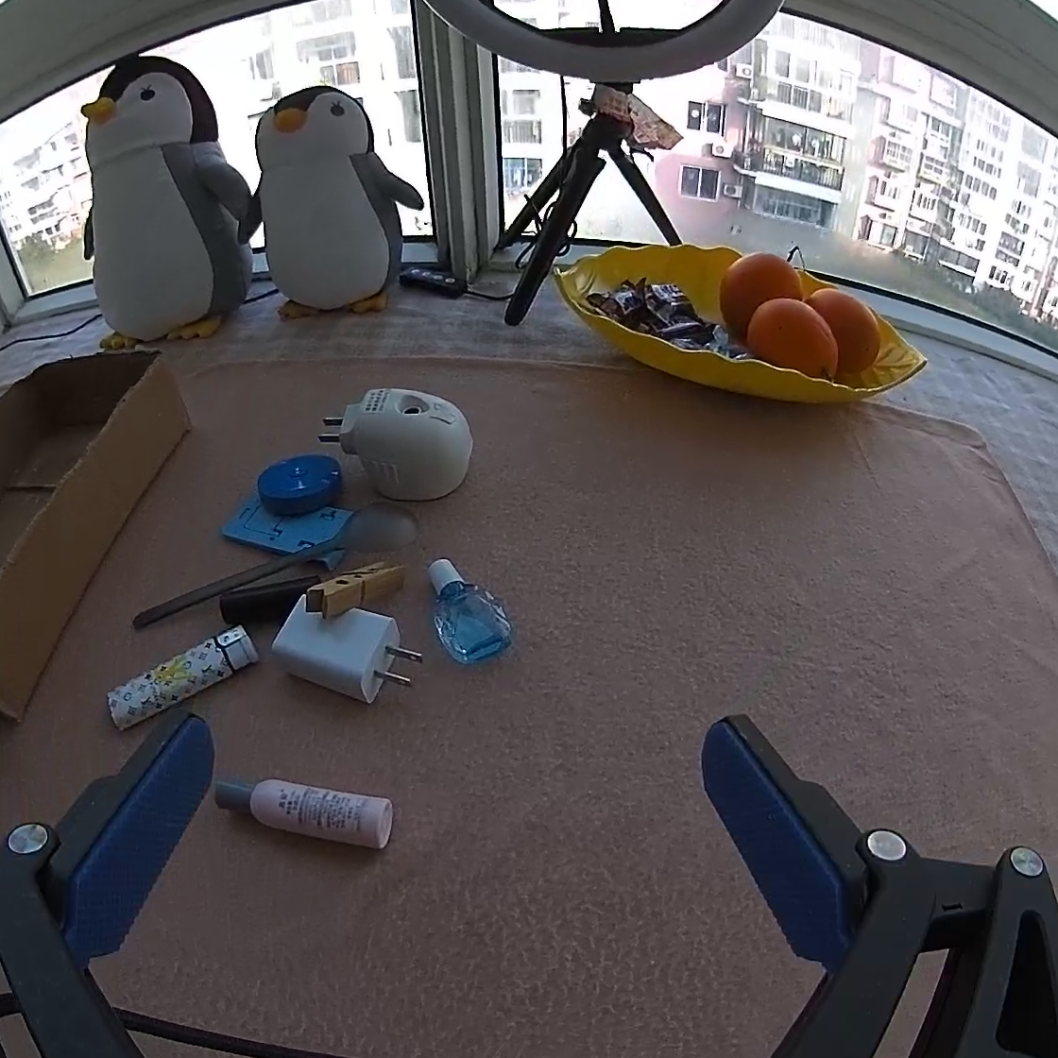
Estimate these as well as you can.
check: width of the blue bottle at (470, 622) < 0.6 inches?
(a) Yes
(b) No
b
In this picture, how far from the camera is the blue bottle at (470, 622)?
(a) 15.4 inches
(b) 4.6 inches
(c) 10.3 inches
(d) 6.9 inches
c
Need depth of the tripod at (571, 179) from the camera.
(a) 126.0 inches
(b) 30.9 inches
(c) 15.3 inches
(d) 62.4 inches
c
